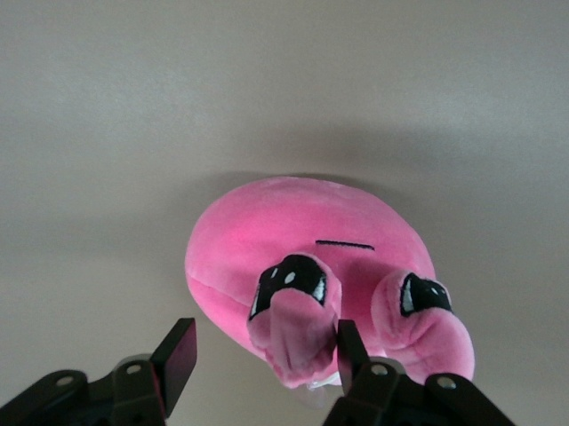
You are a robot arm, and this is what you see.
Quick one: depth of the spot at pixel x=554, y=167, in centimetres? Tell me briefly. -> Depth: 32.5 centimetres.
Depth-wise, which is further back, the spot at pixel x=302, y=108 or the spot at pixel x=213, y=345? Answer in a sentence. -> My answer is the spot at pixel x=213, y=345.
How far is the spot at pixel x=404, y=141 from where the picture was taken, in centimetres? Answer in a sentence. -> I'd say 31.0 centimetres.
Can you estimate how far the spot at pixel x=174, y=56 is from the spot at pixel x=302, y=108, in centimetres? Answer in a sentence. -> It's about 11.3 centimetres.
